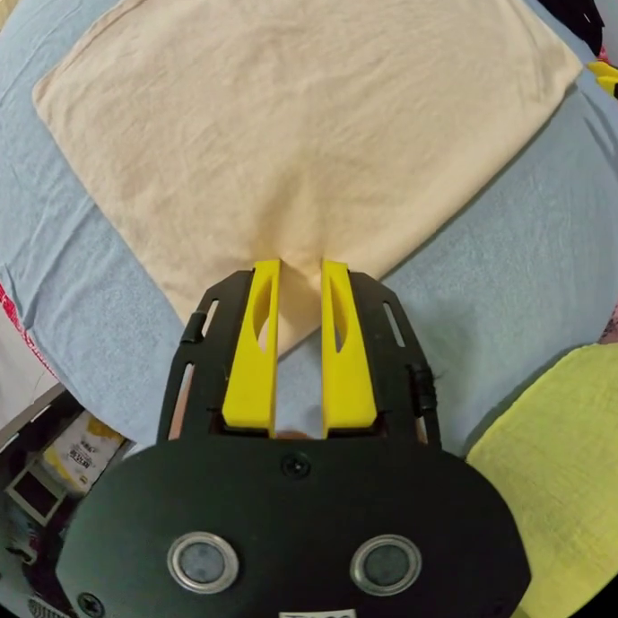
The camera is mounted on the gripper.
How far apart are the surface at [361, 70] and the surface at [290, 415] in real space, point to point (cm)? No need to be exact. 34 cm.
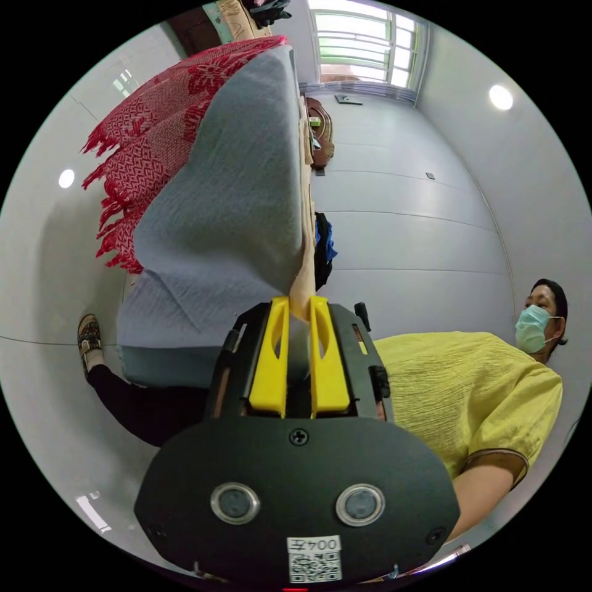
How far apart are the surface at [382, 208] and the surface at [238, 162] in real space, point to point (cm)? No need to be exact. 204 cm.
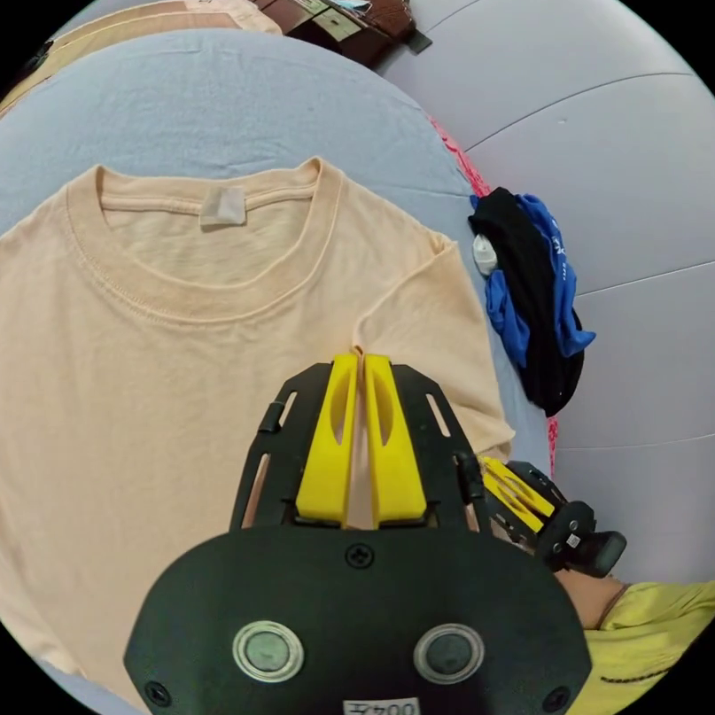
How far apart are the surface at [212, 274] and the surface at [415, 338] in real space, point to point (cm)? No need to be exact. 20 cm.
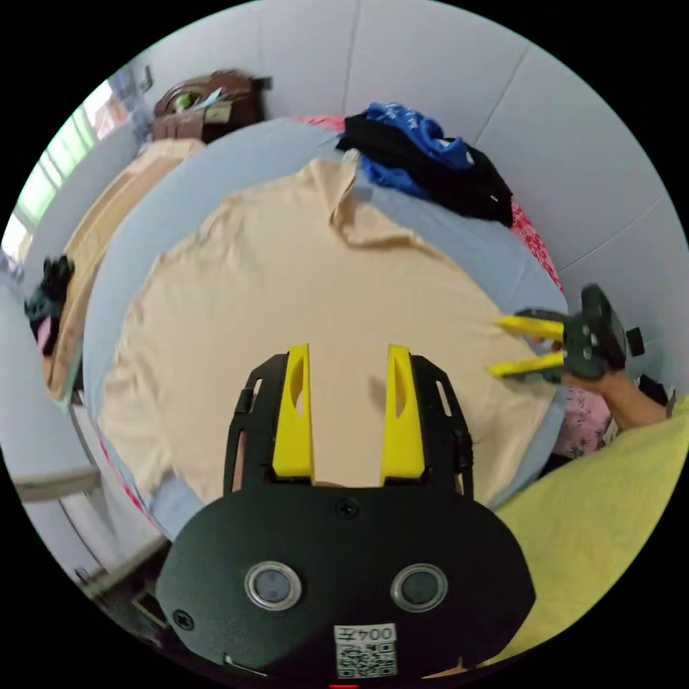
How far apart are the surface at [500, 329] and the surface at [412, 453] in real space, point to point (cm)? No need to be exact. 43 cm.
